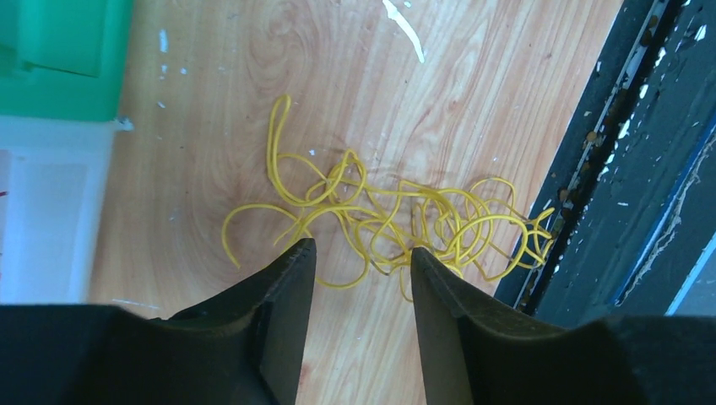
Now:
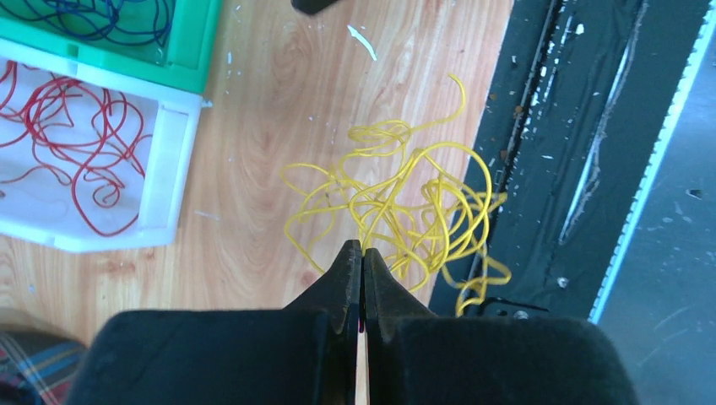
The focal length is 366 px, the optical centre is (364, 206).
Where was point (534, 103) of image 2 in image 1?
[622, 134]
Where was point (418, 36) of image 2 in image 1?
[491, 27]
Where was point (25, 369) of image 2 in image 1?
out of view
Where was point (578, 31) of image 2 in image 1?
[698, 36]
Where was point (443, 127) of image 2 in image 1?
[506, 167]
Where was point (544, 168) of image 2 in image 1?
[616, 217]
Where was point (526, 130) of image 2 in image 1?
[606, 170]
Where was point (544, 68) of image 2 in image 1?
[645, 87]
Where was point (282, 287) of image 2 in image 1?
hidden
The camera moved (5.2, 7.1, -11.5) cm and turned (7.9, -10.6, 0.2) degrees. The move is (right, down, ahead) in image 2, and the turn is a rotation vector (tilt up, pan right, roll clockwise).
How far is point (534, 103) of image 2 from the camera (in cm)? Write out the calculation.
Match in image 1: (622, 134)
Lens distortion: small
Without the rotation = (622, 134) rotated by (-7.9, 10.6, -0.2) degrees = (733, 177)
Disparity in x = 733 - 534 = 199 px
Pixels from centre = 733 - 364 = 369 px
Depth = (focal length * move right - pixels from centre * move ahead) / disparity = (366 * 5.2 - 369 * (-11.5)) / 199 = (1903.2 - (-4243.5)) / 199 = 6146.7 / 199 = 30.9 cm
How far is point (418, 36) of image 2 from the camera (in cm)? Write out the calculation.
Match in image 1: (491, 27)
Lens distortion: small
Without the rotation = (491, 27) rotated by (-7.9, 10.6, -0.2) degrees = (562, 73)
Disparity in x = 562 - 418 = 144 px
Pixels from centre = 562 - 364 = 198 px
Depth = (focal length * move right - pixels from centre * move ahead) / disparity = (366 * 5.2 - 198 * (-11.5)) / 144 = (1903.2 - (-2277)) / 144 = 4180.2 / 144 = 29.0 cm
